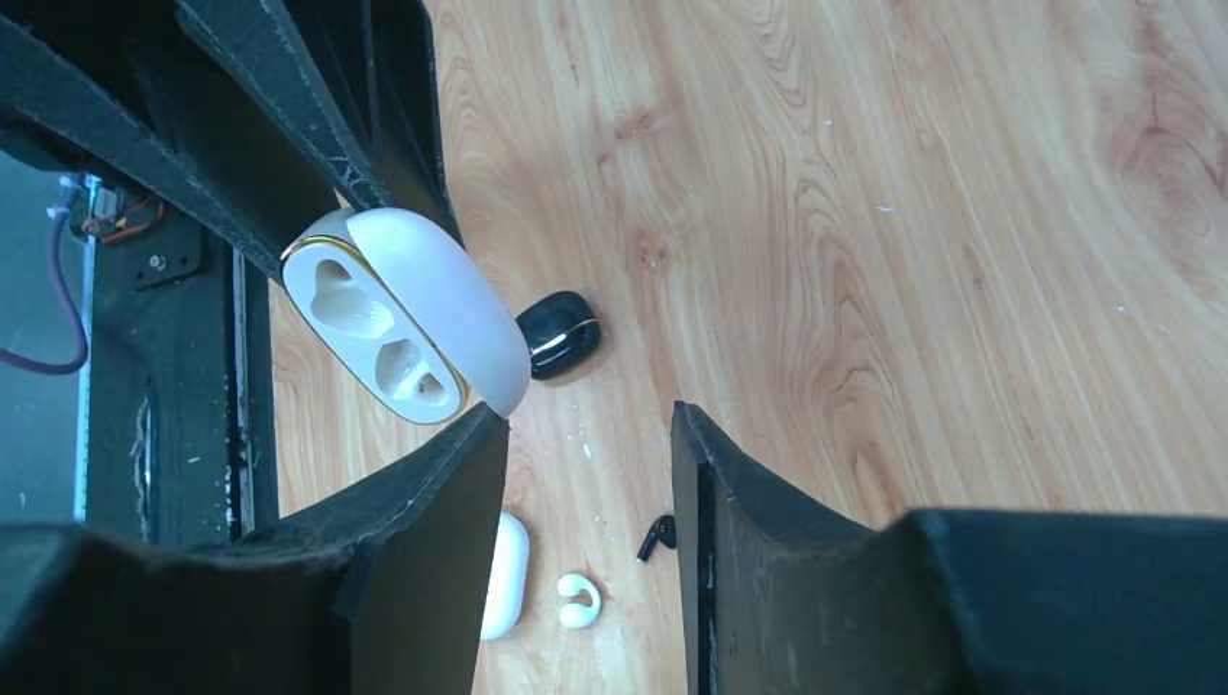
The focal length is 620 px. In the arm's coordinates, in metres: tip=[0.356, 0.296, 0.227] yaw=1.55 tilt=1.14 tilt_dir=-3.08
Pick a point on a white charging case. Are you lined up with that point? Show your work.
White charging case: pixel (394, 297)
Going straight down, the gripper lands at: (671, 469)
Gap right in the image: about -0.031 m
Gap up in the image: about 0.021 m
Image right, in the arm's axes = (cos(yaw), sin(yaw)) = (cos(1.55), sin(1.55)) = (0.021, 1.000)
Image up, in the arm's axes = (-sin(yaw), cos(yaw)) = (-1.000, 0.021)
Move = gap right * image right + gap up * image up = -0.031 * (0.021, 1.000) + 0.021 * (-1.000, 0.021) = (-0.022, -0.031) m
Target = tip + move = (0.356, 0.296) + (-0.022, -0.031) = (0.334, 0.265) m
Distance to move = sqrt((-0.022)^2 + (-0.031)^2) = 0.038 m
Lined up (within 0.02 m)? 0.038 >= 0.02, so no
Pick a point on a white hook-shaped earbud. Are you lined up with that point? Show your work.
White hook-shaped earbud: pixel (577, 614)
Going straight down, the gripper lands at: (671, 469)
Gap right in the image: about -0.052 m
Gap up in the image: about -0.076 m
Image right, in the arm's axes = (cos(yaw), sin(yaw)) = (cos(1.55), sin(1.55)) = (0.021, 1.000)
Image up, in the arm's axes = (-sin(yaw), cos(yaw)) = (-1.000, 0.021)
Move = gap right * image right + gap up * image up = -0.052 * (0.021, 1.000) + (-0.076) * (-1.000, 0.021) = (0.075, -0.054) m
Target = tip + move = (0.356, 0.296) + (0.075, -0.054) = (0.431, 0.242) m
Distance to move = sqrt(0.075^2 + (-0.054)^2) = 0.092 m
Lined up (within 0.02 m)? 0.092 >= 0.02, so no
